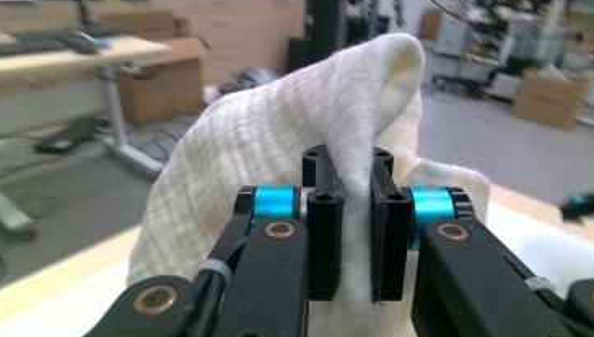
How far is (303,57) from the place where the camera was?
10.648ft

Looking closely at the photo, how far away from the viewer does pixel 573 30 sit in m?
3.271

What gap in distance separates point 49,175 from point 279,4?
2.392 m

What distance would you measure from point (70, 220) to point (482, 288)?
1748 millimetres

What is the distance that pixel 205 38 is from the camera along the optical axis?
2823 millimetres

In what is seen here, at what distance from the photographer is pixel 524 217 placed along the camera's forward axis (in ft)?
1.717

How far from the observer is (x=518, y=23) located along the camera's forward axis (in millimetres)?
3255

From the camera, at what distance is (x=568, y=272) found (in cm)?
42.4

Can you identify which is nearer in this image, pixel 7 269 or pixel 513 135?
pixel 7 269

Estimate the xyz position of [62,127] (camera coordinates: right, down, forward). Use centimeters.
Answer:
(-142.4, -24.9, 218.2)

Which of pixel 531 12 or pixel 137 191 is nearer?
pixel 137 191

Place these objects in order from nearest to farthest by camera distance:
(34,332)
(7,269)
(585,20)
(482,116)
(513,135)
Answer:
(34,332) < (7,269) < (513,135) < (482,116) < (585,20)

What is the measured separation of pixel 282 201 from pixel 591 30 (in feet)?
14.433

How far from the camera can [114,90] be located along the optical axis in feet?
5.865

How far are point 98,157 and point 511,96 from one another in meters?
3.234

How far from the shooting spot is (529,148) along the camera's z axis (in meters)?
2.311

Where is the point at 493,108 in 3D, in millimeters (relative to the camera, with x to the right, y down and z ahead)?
(1745, -533, 3040)
